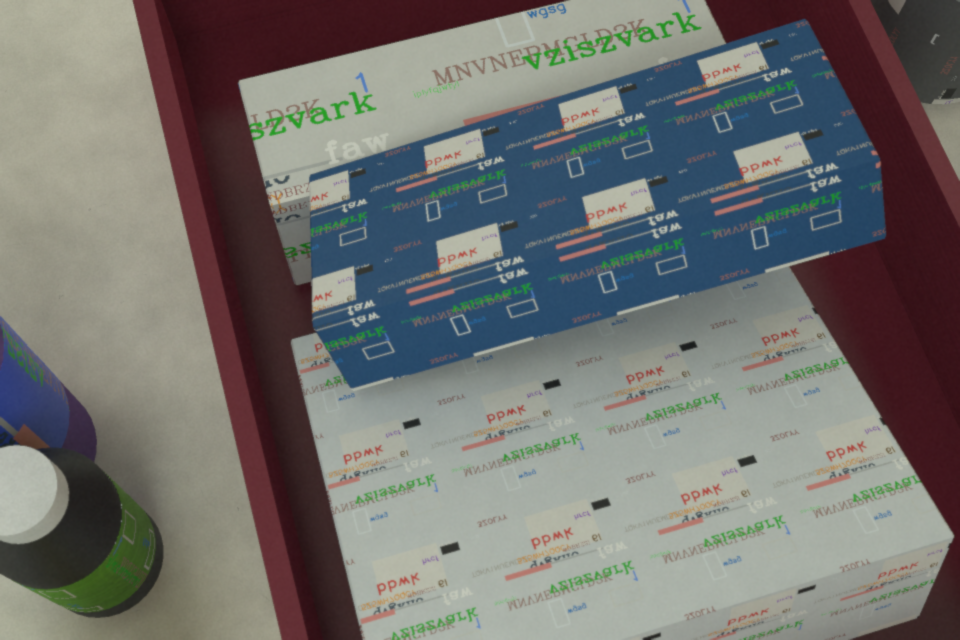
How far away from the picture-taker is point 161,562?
50.7cm

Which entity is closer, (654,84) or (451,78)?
(654,84)

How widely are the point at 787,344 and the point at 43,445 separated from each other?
0.283 m

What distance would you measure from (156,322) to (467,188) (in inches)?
6.77

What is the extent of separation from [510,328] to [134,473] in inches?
7.26

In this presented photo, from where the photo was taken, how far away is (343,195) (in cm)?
47.8

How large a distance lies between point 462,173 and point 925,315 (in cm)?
21.7

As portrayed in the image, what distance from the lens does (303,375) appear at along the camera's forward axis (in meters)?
0.471

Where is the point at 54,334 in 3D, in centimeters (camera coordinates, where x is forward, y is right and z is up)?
(54.6, -18.7, -0.6)

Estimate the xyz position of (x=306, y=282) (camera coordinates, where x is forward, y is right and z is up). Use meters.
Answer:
(0.548, -0.077, 0.017)

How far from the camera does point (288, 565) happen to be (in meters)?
0.435

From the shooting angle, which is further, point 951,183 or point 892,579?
point 951,183

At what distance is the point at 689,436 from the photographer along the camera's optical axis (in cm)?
44.1

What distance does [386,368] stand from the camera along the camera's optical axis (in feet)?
1.497

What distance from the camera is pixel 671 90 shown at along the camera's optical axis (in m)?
0.462

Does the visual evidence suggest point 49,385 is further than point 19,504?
Yes

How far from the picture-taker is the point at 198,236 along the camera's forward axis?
0.482 m
